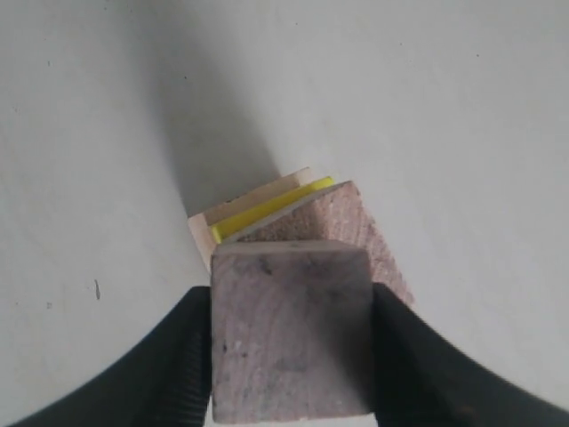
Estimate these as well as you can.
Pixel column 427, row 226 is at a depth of 35.8 cm.
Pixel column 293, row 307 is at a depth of 9.9 cm.
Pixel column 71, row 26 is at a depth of 32.1 cm.
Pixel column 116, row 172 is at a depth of 31.9 cm.
